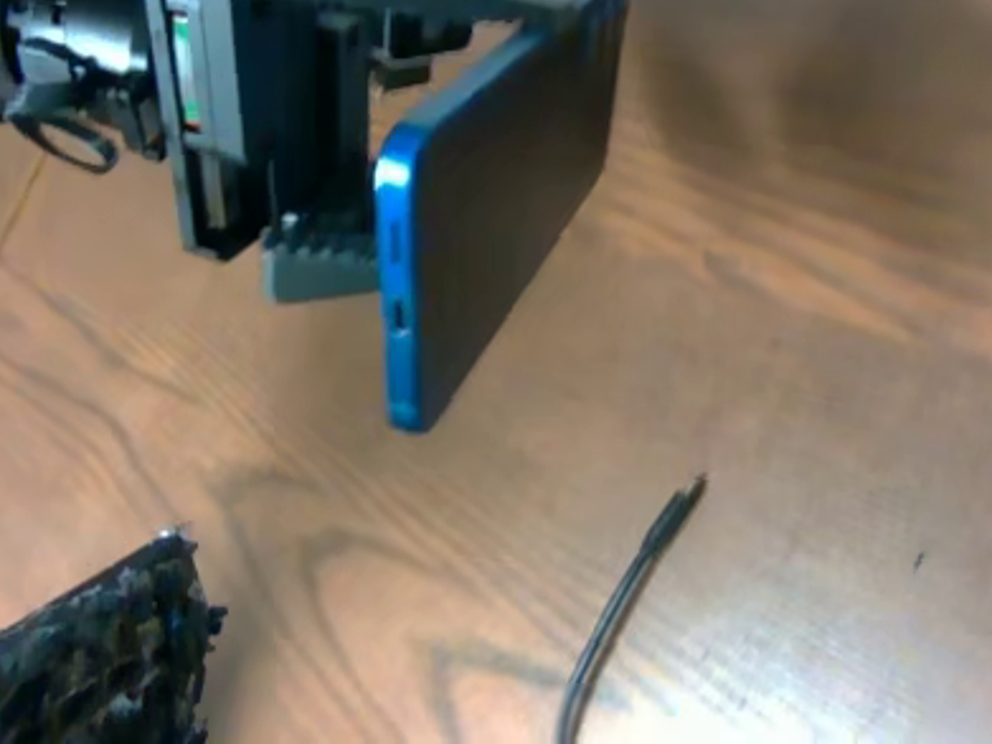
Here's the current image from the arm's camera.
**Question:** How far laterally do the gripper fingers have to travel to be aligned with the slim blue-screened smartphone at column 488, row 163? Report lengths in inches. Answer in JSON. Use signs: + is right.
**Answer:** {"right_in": -0.9}

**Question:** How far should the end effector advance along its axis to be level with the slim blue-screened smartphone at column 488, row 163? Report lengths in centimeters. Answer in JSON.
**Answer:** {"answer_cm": 10.3}

